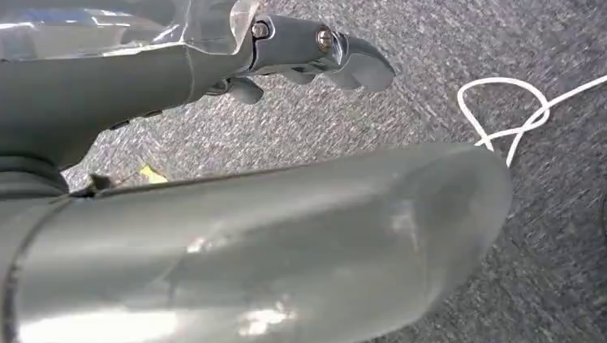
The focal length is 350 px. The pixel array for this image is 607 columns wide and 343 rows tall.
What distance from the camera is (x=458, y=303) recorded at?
0.645 m

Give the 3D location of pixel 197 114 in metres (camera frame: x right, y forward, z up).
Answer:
(-0.263, 0.863, 0.141)

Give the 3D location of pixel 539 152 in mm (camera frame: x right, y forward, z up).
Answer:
(393, 573, 31)

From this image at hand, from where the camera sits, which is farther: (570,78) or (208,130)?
(208,130)

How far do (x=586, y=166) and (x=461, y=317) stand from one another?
336 mm

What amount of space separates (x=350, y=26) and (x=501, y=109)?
1.055 ft

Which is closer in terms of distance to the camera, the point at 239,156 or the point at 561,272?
the point at 561,272

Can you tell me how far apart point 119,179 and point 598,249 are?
109.9 centimetres

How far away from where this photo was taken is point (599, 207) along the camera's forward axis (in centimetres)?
54.7

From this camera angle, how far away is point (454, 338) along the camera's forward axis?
0.653 metres

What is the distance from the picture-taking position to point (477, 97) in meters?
0.607

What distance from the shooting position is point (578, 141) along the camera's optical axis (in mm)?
551

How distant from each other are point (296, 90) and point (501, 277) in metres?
0.533

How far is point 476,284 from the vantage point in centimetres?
62.9

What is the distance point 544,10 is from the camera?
0.557m

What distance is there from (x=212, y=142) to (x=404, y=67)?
1.559ft

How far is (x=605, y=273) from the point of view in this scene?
55.2 centimetres

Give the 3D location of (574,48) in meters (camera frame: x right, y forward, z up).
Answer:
(0.431, 0.545, 0.197)

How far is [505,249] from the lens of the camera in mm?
606

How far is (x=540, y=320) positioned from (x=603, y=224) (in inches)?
7.62

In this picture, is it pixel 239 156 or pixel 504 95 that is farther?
pixel 239 156
